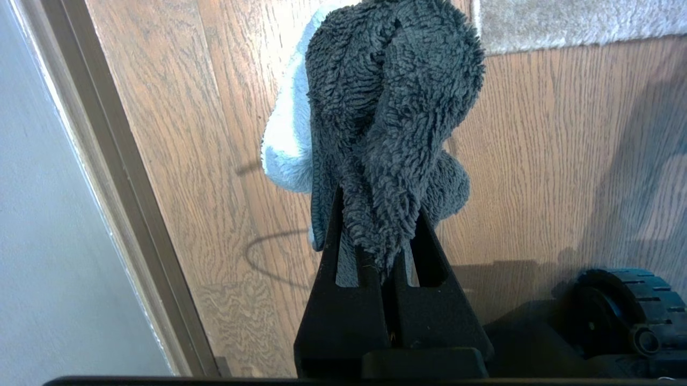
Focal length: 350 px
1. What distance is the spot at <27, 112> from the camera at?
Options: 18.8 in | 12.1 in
12.1 in
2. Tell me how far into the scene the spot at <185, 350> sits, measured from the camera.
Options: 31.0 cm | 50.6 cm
50.6 cm
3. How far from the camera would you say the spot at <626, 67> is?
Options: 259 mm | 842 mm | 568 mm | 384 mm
384 mm
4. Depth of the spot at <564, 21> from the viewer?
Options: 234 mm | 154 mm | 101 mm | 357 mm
357 mm
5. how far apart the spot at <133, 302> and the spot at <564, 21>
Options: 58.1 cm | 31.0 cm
58.1 cm
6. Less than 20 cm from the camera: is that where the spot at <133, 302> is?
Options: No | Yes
No
